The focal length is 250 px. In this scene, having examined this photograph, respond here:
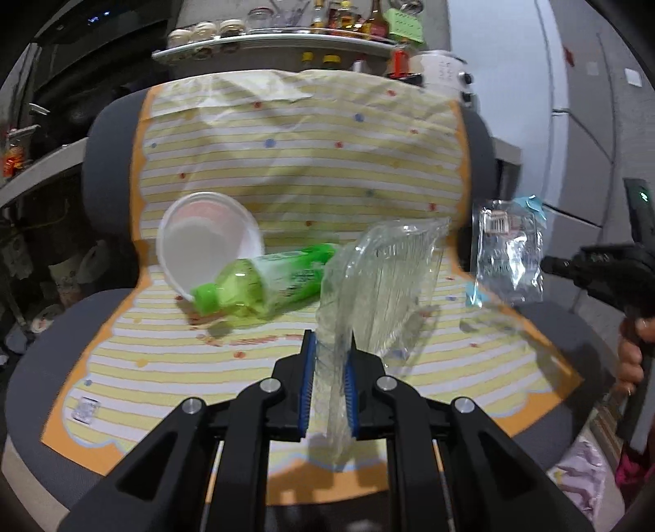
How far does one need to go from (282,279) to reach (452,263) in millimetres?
351

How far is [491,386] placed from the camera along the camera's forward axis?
19.1 cm

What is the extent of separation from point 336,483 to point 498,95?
0.945m

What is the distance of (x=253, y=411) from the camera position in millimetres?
63

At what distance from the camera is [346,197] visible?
0.356 metres

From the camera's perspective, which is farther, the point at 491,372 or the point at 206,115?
the point at 206,115

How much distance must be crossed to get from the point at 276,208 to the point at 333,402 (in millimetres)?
299

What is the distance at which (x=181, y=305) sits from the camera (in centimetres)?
30.3

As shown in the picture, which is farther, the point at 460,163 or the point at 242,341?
the point at 460,163

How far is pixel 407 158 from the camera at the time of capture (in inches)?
14.13

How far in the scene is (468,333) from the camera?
271 millimetres

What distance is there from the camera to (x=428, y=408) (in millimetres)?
63

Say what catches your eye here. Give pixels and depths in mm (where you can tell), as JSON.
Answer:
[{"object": "green bottle", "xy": [262, 287], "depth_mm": 253}, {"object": "white bowl", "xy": [205, 242], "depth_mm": 298}, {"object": "crushed clear plastic container", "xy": [381, 282]}]

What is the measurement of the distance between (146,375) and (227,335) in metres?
0.100

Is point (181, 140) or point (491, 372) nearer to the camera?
point (491, 372)

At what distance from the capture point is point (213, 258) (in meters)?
0.307

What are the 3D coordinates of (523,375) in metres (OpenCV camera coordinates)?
(0.216, 0.109, 0.197)

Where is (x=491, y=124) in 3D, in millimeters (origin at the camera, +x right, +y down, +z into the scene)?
(522, -480, 564)
